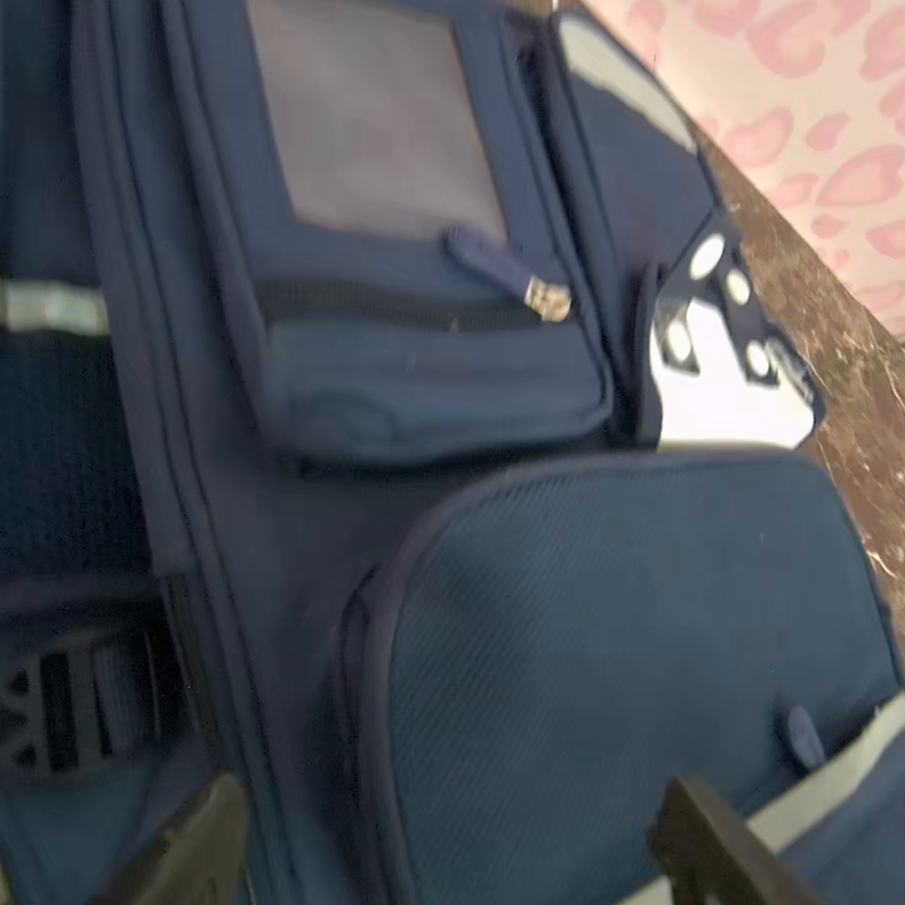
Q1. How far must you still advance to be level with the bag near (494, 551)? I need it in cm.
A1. 5.2 centimetres

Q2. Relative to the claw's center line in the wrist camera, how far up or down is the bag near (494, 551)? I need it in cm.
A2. 1.5 centimetres up

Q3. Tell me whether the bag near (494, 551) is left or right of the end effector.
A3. Right

